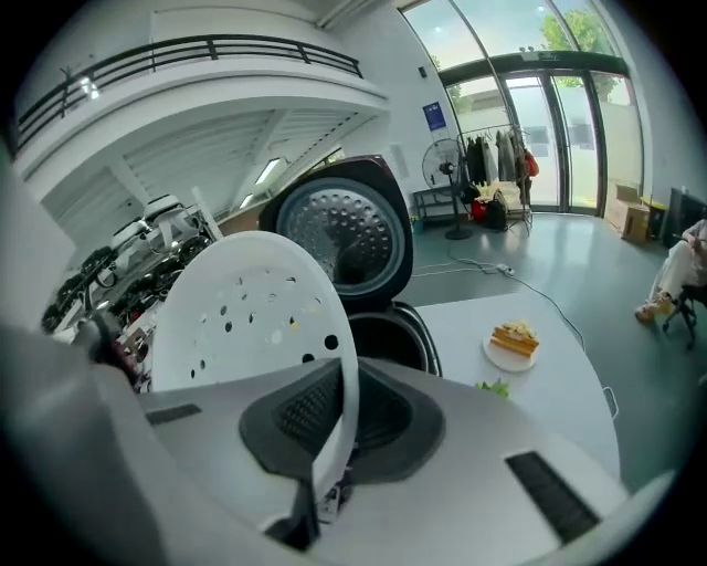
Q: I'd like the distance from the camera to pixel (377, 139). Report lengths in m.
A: 2.770m.
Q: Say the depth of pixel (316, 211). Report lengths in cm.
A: Pixel (316, 211) sits about 26.5cm away.
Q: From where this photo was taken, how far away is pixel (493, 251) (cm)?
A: Looks like 173.4cm.
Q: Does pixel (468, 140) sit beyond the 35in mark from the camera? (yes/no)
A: Yes.
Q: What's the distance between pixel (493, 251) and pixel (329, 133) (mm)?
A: Around 4051mm, point to point.
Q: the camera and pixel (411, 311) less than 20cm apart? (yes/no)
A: No.
